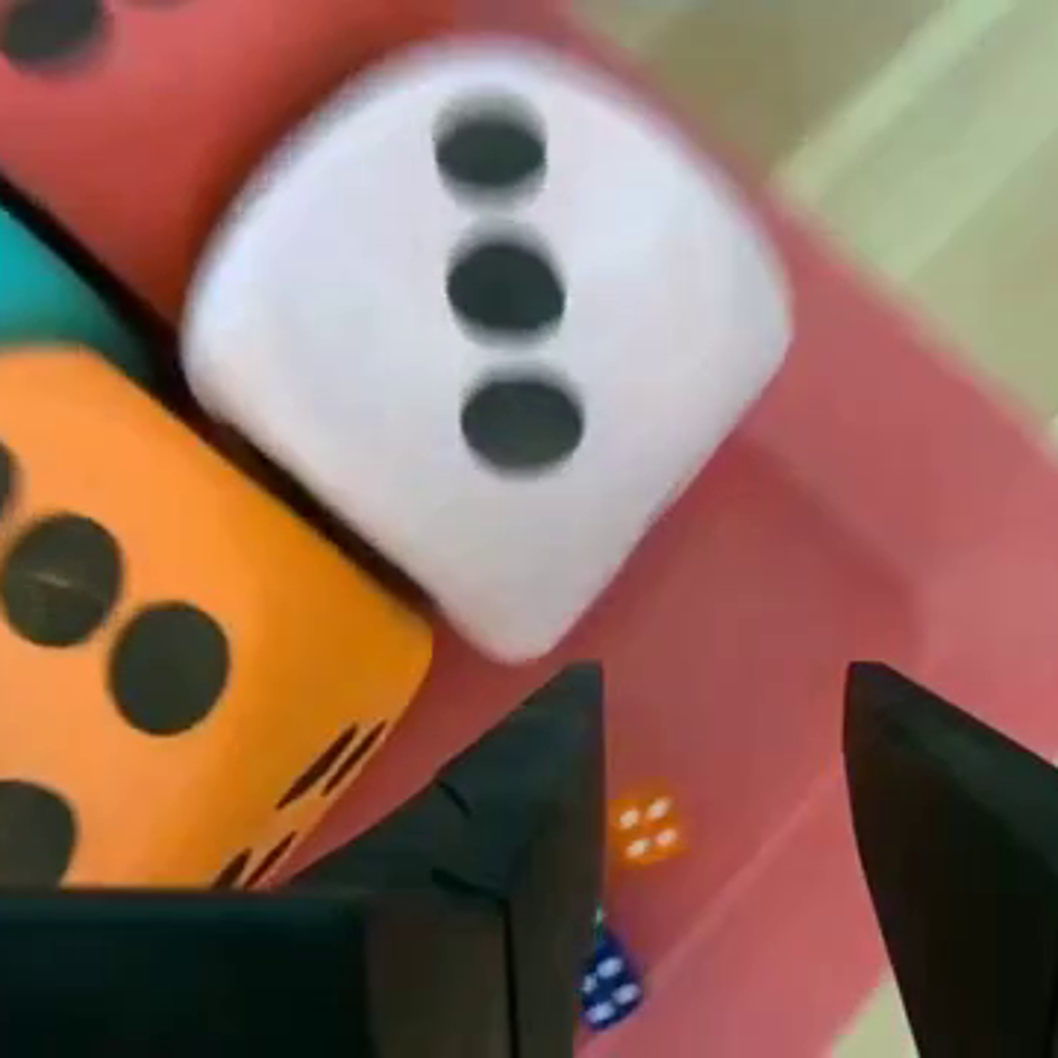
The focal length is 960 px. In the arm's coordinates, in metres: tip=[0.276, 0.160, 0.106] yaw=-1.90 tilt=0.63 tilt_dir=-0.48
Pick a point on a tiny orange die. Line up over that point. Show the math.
Tiny orange die: at (645, 830)
Going straight down, the gripper lands at: (630, 754)
Gap right in the picture: about 0.003 m
Gap up in the picture: about -0.015 m
Picture right, in the arm's axes = (cos(yaw), sin(yaw)) = (cos(-1.90), sin(-1.90)) = (-0.323, -0.946)
Picture up, in the arm's axes = (-sin(yaw), cos(yaw)) = (0.946, -0.323)
Move = gap right * picture right + gap up * picture up = 0.003 * (-0.323, -0.946) + (-0.015) * (0.946, -0.323) = (-0.015, 0.002) m
Target = tip + move = (0.276, 0.160) + (-0.015, 0.002) = (0.261, 0.162) m
Distance to move = sqrt((-0.015)^2 + 0.002^2) = 0.015 m
Lined up already (within 0.02 m)? 0.015 < 0.02, so yes
